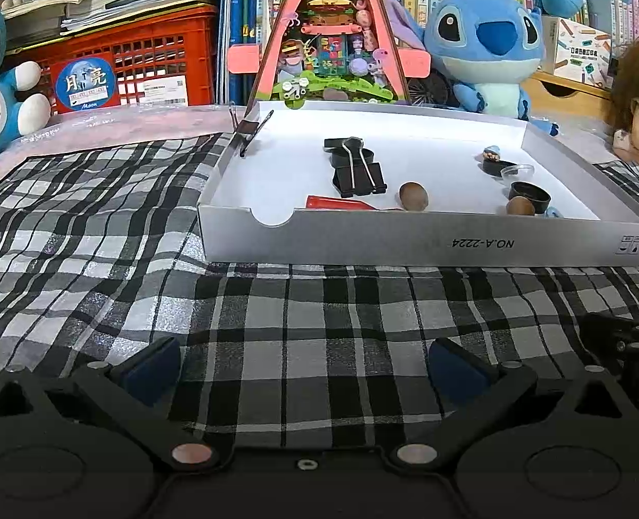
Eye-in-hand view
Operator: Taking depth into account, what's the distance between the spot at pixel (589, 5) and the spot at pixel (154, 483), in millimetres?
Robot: 764 mm.
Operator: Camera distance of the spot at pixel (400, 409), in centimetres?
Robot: 13.3 cm.
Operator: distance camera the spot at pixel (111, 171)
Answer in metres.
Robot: 0.289 m.
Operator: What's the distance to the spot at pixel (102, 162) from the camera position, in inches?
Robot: 12.0 in.
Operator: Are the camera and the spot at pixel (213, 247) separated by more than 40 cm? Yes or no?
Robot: No.
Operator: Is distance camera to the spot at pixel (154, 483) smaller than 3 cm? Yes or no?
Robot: No.
